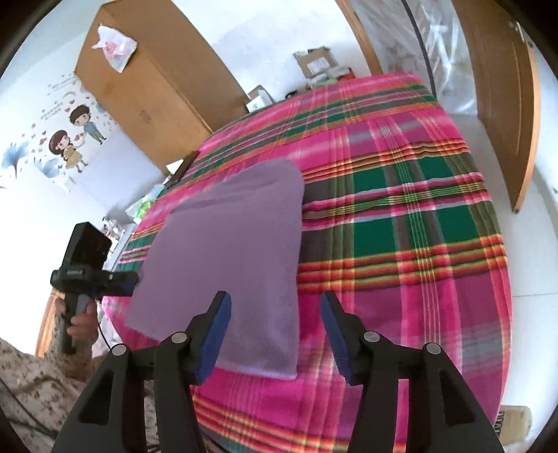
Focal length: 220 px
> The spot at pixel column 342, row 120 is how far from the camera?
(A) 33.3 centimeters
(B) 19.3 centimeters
(A)
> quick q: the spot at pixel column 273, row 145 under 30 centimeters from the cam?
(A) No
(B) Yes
(A)
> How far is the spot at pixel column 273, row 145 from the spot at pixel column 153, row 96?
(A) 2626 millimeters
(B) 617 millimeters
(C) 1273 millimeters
(C)
